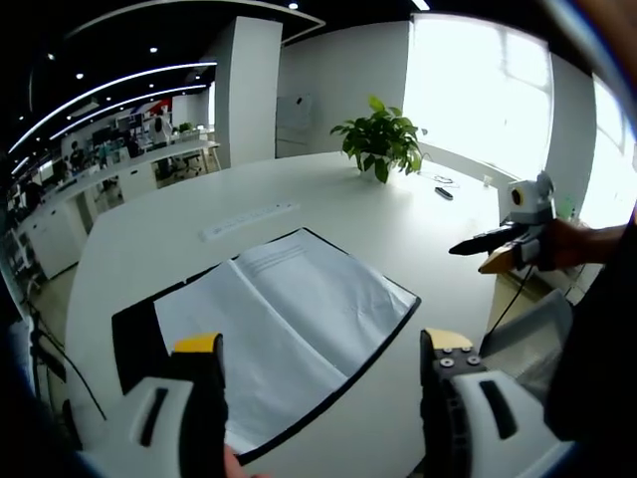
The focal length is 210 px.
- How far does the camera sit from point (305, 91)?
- Around 275.2 centimetres.
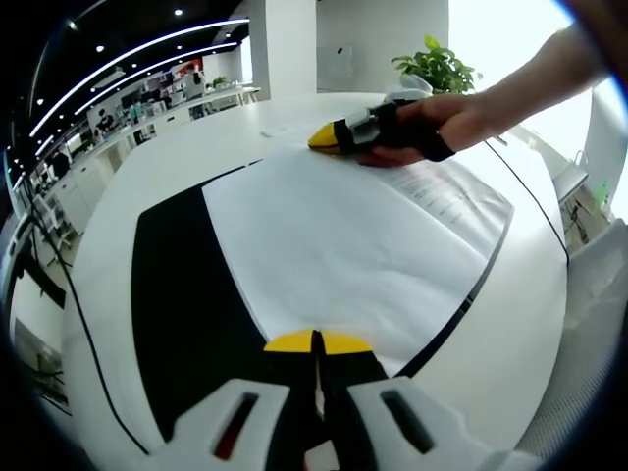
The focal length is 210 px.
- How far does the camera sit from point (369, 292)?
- Around 14.0 centimetres.
